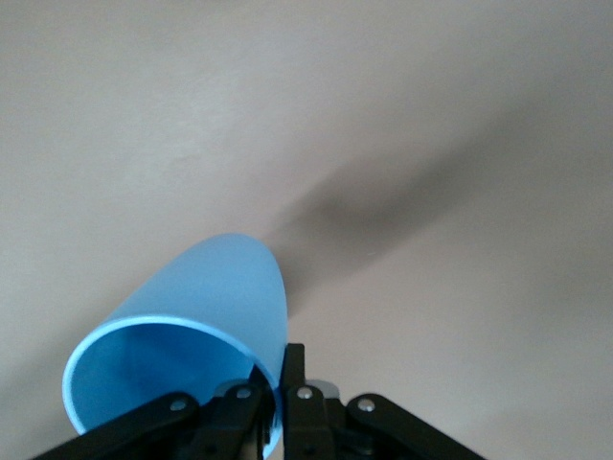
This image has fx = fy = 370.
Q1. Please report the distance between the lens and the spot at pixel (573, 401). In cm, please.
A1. 43.2

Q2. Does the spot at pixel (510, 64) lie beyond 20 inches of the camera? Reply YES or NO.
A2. NO

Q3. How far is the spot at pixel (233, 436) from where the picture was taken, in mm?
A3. 91

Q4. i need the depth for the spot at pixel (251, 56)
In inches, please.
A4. 12.8

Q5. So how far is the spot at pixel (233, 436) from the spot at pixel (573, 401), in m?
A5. 0.497

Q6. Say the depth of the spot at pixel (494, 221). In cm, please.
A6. 36.7

